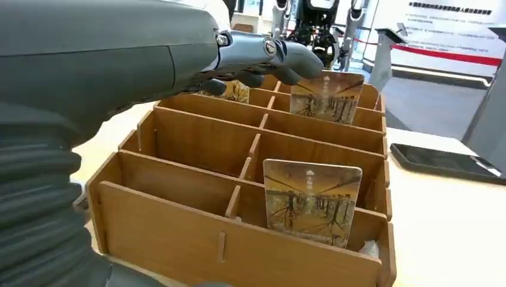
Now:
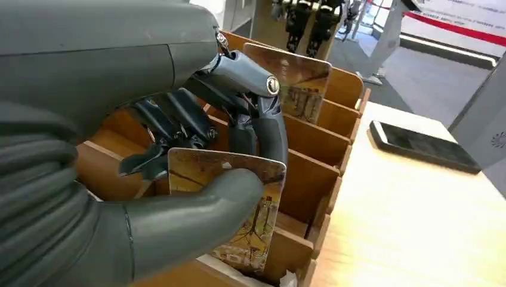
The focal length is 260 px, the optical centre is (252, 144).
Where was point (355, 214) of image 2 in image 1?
[399, 233]
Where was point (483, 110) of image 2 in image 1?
[489, 127]
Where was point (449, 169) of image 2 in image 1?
[478, 182]
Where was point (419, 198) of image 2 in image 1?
[456, 213]
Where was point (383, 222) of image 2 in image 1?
[429, 238]
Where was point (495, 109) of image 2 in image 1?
[501, 124]
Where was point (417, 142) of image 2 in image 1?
[439, 158]
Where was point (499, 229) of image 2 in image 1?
out of view
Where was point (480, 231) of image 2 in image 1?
out of view
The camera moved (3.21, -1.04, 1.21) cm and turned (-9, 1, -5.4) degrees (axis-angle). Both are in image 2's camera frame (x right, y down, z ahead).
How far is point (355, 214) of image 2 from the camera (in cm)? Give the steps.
Same point in image 1: (399, 233)
Lens distortion: small
Without the rotation = (399, 233) rotated by (9, -1, 5.4) degrees = (380, 201)
Disparity in x = 380 - 355 = 25 px
Pixels from centre = 380 - 252 = 128 px
Depth = (focal length · move right - pixels from centre · move ahead) / disparity = (260 · 3.21 - 128 · 1.21) / 25 = (834.6 - 154.88) / 25 = 679.72 / 25 = 27.2 cm
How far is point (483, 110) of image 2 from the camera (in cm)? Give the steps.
Same point in image 1: (489, 127)
Lens distortion: small
Without the rotation = (489, 127) rotated by (9, -1, 5.4) degrees = (487, 108)
Disparity in x = 487 - 483 = 4 px, too small to triangulate
Estimated depth ≈ 122.6 cm
